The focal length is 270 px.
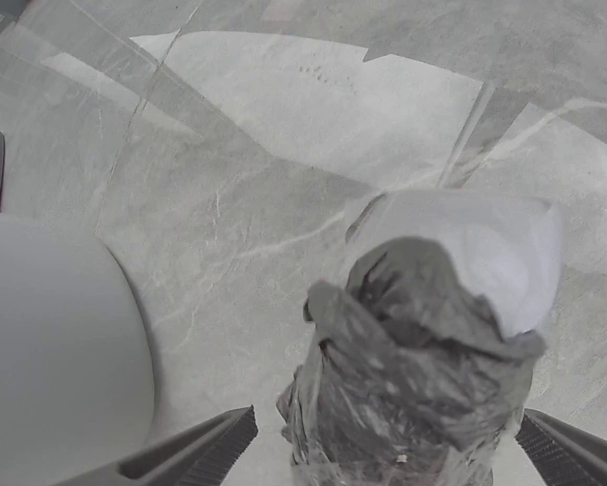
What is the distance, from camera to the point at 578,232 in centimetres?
9.4

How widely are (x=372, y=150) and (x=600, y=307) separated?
15.1 cm

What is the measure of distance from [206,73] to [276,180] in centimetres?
9.9

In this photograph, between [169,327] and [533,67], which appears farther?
[169,327]

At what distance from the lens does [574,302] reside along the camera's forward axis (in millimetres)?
92

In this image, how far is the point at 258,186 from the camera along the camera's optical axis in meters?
0.151

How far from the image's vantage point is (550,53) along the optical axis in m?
0.103

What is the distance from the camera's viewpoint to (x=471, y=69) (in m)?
0.119

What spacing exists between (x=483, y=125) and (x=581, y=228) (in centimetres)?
7.6

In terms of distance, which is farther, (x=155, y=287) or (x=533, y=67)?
(x=155, y=287)

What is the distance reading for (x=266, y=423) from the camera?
0.142m

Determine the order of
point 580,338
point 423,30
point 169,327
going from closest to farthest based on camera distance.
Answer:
1. point 580,338
2. point 423,30
3. point 169,327

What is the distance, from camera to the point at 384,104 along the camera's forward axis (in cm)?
13.2

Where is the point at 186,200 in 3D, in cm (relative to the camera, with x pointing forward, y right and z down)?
(16.7, -7.1, -2.6)

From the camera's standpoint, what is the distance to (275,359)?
0.142 meters

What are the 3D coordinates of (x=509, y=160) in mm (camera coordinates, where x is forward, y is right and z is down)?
(109, 99, -45)

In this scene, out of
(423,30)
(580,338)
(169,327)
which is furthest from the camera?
(169,327)

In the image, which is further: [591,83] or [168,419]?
[168,419]

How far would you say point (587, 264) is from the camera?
9.1 centimetres

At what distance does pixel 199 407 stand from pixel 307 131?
0.176m

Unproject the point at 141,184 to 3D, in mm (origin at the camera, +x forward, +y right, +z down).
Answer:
(182, -112, -40)

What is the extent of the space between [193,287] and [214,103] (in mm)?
111

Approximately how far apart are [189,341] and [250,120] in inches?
5.27
